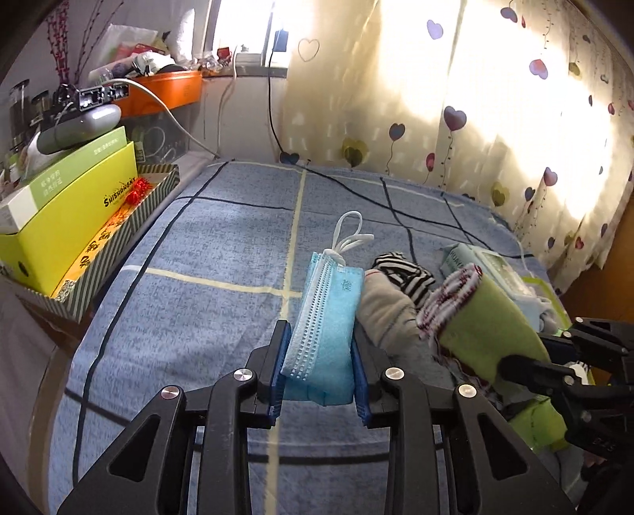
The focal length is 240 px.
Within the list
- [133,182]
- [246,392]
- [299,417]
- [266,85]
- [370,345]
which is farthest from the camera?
[266,85]

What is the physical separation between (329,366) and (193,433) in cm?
5.6

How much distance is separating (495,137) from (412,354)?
0.591 metres

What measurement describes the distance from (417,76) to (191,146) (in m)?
0.568

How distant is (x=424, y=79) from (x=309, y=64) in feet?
0.828

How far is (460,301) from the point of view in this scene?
10.2 centimetres

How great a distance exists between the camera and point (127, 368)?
0.451 ft

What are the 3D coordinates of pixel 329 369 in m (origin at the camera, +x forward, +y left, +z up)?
(0.083, -0.004, -0.041)

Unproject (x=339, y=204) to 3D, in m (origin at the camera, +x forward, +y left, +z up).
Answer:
(0.398, -0.036, 0.087)

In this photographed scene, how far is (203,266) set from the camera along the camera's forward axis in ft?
0.794

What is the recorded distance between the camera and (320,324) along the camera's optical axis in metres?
0.098

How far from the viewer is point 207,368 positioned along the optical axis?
16.4 cm

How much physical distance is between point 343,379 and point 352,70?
494 mm

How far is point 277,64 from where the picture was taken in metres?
0.418

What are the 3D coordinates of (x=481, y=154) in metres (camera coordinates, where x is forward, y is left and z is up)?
(0.469, -0.410, 0.261)

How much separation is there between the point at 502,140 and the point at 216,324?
0.744m

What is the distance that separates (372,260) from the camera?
304 mm

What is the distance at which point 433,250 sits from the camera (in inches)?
13.63

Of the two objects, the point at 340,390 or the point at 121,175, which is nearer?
the point at 340,390

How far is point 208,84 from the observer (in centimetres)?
42.8

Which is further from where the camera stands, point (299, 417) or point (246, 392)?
point (299, 417)

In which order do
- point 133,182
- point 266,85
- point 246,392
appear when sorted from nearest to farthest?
point 246,392 < point 133,182 < point 266,85

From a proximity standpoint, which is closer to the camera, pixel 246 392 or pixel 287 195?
pixel 246 392
